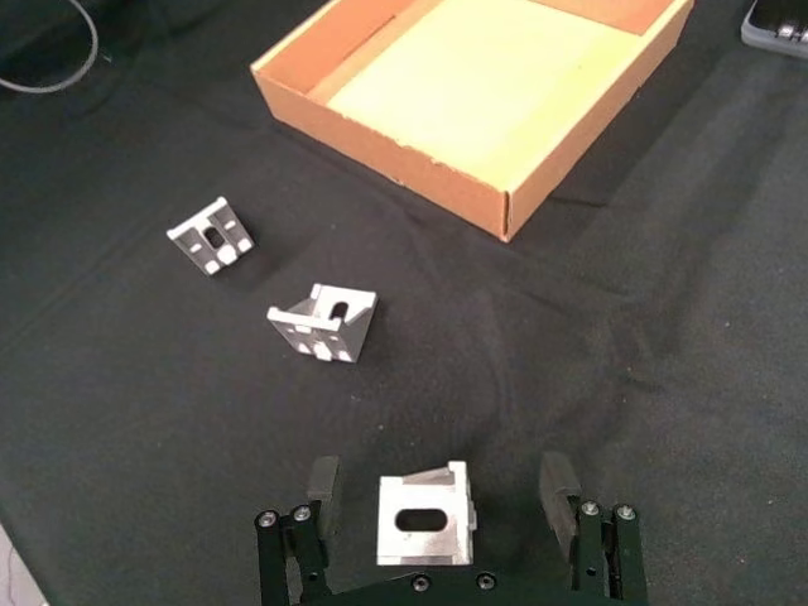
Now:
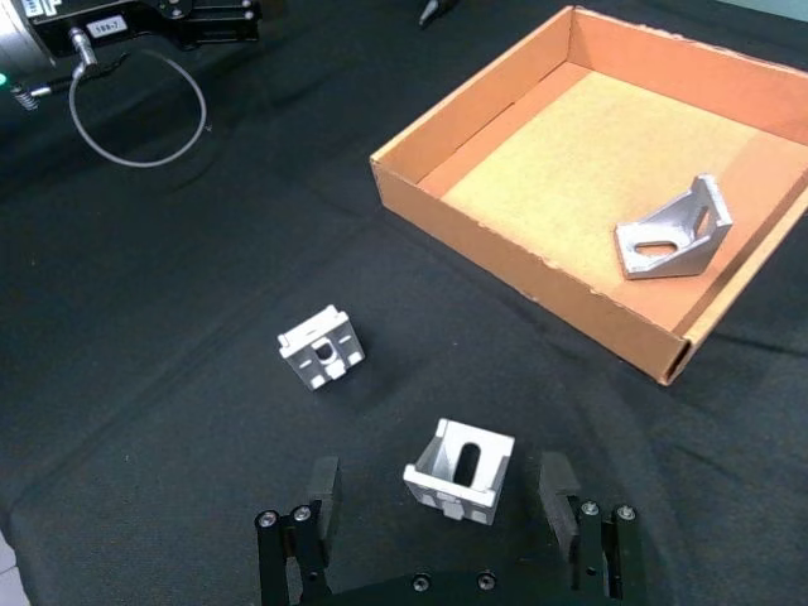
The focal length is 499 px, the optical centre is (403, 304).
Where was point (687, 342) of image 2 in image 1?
[506, 193]
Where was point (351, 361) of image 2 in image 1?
[241, 248]
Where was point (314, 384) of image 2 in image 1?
[209, 269]
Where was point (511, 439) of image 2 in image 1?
[373, 294]
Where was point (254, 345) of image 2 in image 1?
[156, 246]
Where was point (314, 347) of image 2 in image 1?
[200, 230]
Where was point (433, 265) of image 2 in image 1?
[316, 164]
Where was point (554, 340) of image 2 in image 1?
[417, 215]
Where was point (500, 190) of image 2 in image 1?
[378, 94]
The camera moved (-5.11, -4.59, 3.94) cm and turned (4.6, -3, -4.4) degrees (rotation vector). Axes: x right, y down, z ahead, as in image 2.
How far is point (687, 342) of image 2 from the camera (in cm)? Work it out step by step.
Match in image 1: (506, 193)
Lens distortion: small
Without the rotation = (506, 193) rotated by (-4.6, 3, 4.4) degrees = (539, 242)
Disparity in x = 539 - 687 = -148 px
Pixels from centre = 539 - 403 = 136 px
Depth = (focal length * move right - pixels from centre * move ahead) / disparity = (499 * (-5.11) - 136 * 3.94) / (-148) = (-2549.89 - 535.84) / (-148) = -3085.73 / (-148) = 20.8 cm
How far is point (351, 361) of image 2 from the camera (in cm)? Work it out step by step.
Match in image 1: (241, 248)
Lens distortion: small
Without the rotation = (241, 248) rotated by (-4.6, 3, 4.4) degrees = (273, 278)
Disparity in y = 278 - 361 = -83 px
Pixels from centre = 278 - 304 = -26 px
Depth = (focal length * move down - pixels from centre * move ahead) / disparity = (499 * (-4.59) - (-26) * 3.94) / (-83) = (-2290.41 - (-102.44)) / (-83) = -2187.97 / (-83) = 26.4 cm
